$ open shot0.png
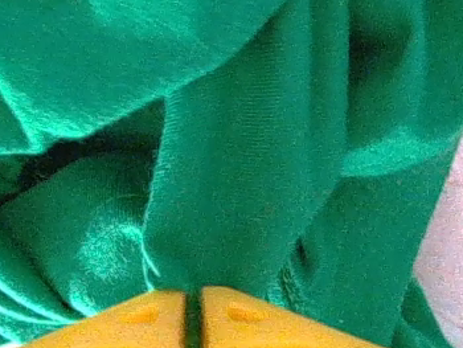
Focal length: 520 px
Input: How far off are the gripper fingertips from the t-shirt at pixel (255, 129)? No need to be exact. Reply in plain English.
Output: The distance separating the t-shirt at pixel (255, 129) from the fingertips is 35 millimetres.
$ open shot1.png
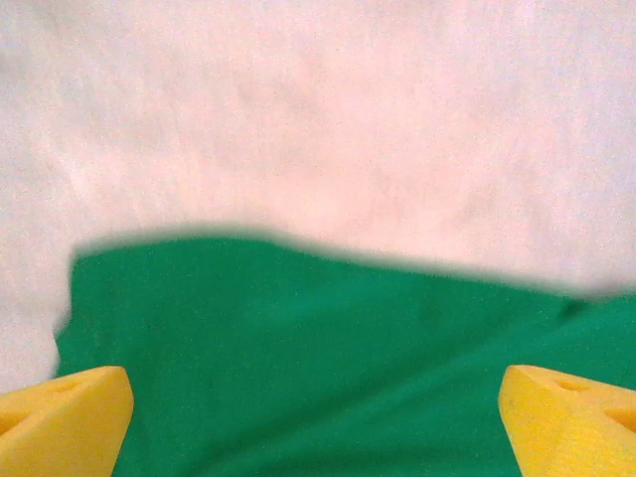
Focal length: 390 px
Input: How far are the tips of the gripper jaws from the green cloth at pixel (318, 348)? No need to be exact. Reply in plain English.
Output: The distance from the fingertips to the green cloth at pixel (318, 348) is 102 millimetres.
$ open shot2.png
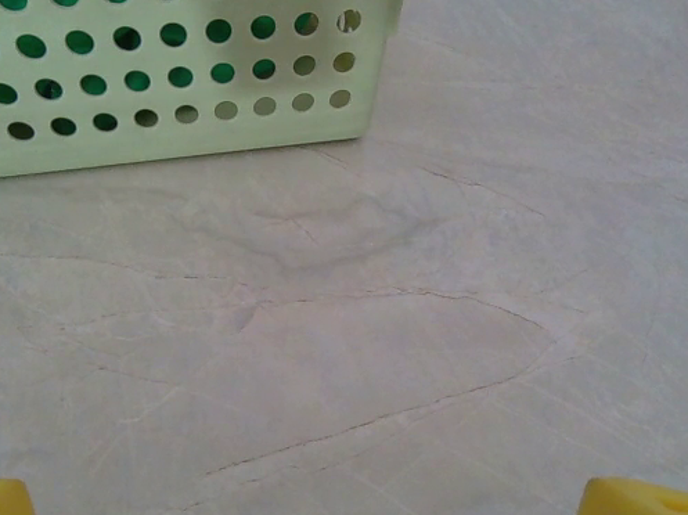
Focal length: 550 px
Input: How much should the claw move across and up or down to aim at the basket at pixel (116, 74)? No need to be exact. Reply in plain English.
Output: The alignment correction needed for the basket at pixel (116, 74) in the gripper frame is 59 millimetres left and 63 millimetres up.
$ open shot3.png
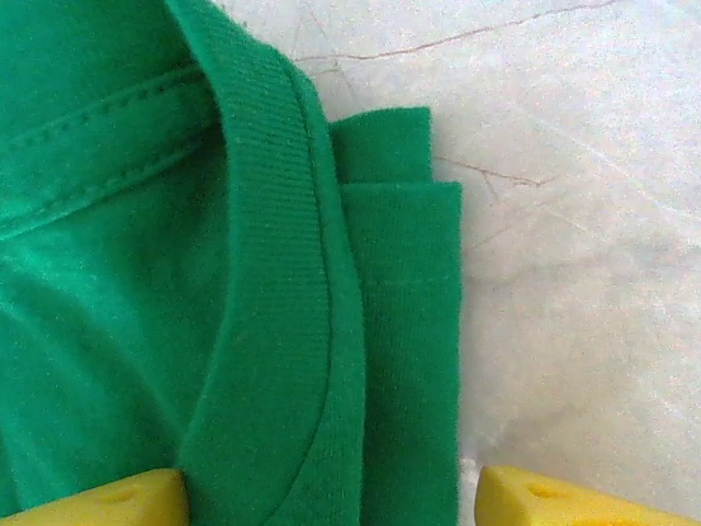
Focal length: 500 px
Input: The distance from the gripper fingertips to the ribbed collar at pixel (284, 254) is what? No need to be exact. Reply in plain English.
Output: The ribbed collar at pixel (284, 254) is located 46 millimetres from the end effector's fingertips.
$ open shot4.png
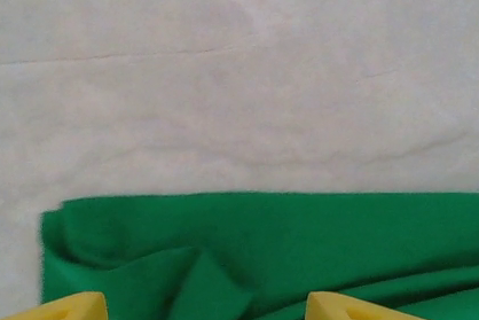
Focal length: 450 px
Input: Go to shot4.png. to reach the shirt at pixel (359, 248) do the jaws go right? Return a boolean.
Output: true
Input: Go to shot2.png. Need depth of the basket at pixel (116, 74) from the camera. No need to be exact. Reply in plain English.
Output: From the look of it, the basket at pixel (116, 74) is 172 millimetres from the camera.
